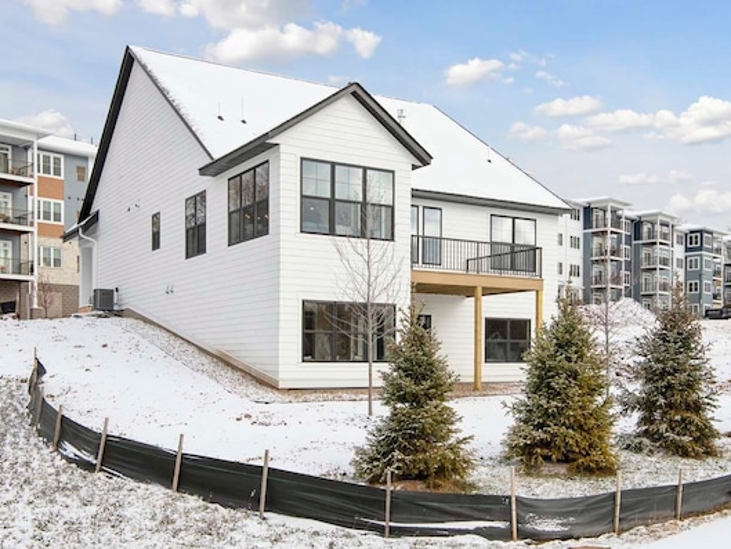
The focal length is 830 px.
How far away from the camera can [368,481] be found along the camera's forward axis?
1305cm

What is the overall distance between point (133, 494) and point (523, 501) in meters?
5.80

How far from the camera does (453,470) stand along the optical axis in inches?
504

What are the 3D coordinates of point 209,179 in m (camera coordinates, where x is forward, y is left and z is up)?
(24.15, 4.51, 2.76)

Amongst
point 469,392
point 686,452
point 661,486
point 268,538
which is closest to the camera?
point 268,538

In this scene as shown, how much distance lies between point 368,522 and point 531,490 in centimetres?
332

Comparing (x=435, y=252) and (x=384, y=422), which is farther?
(x=435, y=252)

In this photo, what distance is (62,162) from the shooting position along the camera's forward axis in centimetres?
5125

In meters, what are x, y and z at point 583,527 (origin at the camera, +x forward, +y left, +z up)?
(11.40, -3.02, -3.49)

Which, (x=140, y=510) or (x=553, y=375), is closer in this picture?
(x=140, y=510)

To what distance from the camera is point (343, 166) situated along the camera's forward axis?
2163cm

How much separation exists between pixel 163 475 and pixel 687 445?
970 centimetres

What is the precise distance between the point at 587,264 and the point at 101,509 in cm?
6387

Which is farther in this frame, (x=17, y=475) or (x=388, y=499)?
(x=17, y=475)

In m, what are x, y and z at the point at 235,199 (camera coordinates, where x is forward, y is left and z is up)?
(22.92, 3.56, 2.05)

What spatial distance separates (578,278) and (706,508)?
5793 cm

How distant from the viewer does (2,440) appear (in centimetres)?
1576

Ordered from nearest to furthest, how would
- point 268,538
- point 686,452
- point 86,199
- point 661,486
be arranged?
point 268,538 < point 661,486 < point 686,452 < point 86,199

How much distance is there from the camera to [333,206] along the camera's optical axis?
845 inches

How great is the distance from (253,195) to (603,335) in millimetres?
23230

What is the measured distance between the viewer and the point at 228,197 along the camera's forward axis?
23.3 m

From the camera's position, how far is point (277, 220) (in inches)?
815

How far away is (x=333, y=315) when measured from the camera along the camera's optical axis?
2133 centimetres
